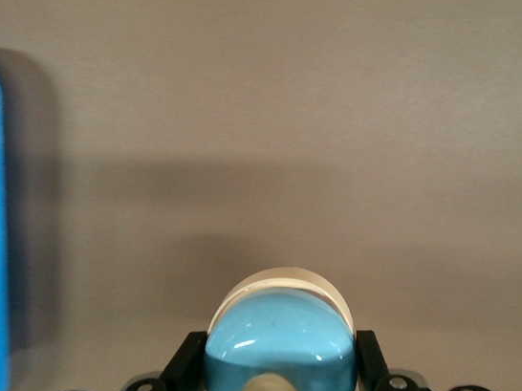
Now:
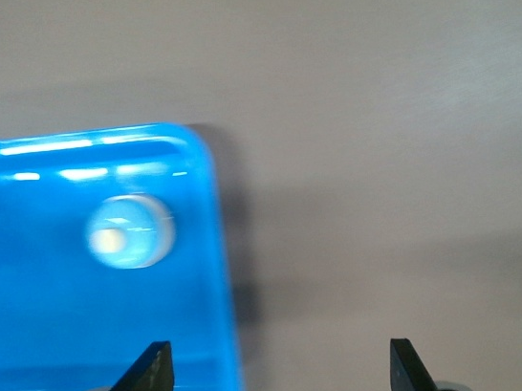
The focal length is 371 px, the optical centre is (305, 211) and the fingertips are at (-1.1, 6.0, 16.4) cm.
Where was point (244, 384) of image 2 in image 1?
[7, 374]
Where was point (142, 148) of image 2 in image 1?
out of view
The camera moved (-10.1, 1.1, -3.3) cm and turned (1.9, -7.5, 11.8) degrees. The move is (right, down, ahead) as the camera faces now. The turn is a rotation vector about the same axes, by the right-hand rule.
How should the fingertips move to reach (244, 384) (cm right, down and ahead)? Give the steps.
Same point in image 1: (7, 374)
Lens distortion: small
Without the rotation = (7, 374) rotated by (-1.9, 7.5, -11.8) degrees = (112, 424)
Shift in x = 112 - 244 = -132 px
Pixels from centre = 112 - 305 = -193 px
Depth = (focal length * move right - pixels from centre * move ahead) / shift = (371 * (-10.1) - (-193) * (-3.3)) / (-132) = (-3747.1 - 636.9) / (-132) = -4384 / (-132) = 33.2 cm
Right of the camera = (x - centre x) * depth / focal length = (244 - 305) * 33.2 / 371 = -5.5 cm
Down from the camera = (y - centre y) * depth / focal length = (384 - 211) * 33.2 / 371 = 15.5 cm
Offset = (right, down, depth) - fingertips = (-5.5, 15.5, 33.2) - (-1.1, 6.0, 16.4) = (-4.4, 9.5, 16.8) cm
Is that point where the fingertips would close? no
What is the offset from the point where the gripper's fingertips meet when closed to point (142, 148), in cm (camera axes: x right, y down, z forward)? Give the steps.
Same point in image 1: out of view, so can't triangulate
Depth by eye ~ 29.5 cm
Right of the camera = (x - centre x) * depth / focal length = (142 - 305) * 29.5 / 371 = -13.0 cm
Down from the camera = (y - centre y) * depth / focal length = (148 - 211) * 29.5 / 371 = -5.0 cm
Offset = (right, down, depth) - fingertips = (-13.0, -5.0, 29.5) - (-1.1, 6.0, 16.4) = (-11.9, -11.0, 13.1) cm
Is that point where the fingertips would close? no
